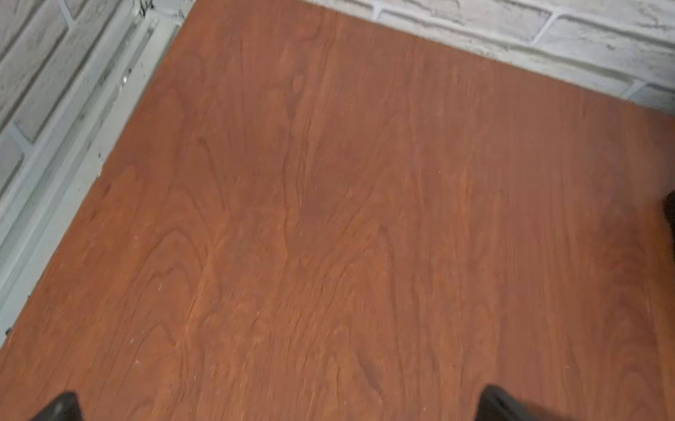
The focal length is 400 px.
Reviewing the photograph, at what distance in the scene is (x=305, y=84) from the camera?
0.45m

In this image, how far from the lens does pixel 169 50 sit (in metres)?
0.42

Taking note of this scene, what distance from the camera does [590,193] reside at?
1.538 ft

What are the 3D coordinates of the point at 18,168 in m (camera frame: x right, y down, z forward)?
(-0.312, -0.037, 0.352)

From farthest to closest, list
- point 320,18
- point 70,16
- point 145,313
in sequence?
1. point 320,18
2. point 70,16
3. point 145,313

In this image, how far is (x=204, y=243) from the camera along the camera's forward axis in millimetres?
354

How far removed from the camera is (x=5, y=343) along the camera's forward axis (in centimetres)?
28.7

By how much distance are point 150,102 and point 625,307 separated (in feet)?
1.64

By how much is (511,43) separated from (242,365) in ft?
1.50

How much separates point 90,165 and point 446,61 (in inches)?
16.69

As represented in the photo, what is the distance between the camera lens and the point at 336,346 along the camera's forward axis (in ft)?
1.15

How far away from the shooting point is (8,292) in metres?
0.32

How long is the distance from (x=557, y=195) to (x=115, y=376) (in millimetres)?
449

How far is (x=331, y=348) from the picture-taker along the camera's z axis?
1.141ft

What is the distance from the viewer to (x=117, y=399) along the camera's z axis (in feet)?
0.96

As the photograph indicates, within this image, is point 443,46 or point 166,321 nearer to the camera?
point 166,321

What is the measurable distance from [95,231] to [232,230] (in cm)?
12.0

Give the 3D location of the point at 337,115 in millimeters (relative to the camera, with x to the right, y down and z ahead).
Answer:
(-2, -99, 441)

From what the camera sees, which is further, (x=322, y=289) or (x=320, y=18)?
(x=320, y=18)

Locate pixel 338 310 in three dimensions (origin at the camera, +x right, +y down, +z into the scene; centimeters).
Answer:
(-0.2, 8.1, 36.1)

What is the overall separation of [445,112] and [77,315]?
414mm

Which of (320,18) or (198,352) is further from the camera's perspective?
(320,18)

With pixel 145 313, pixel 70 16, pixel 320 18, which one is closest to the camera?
pixel 145 313
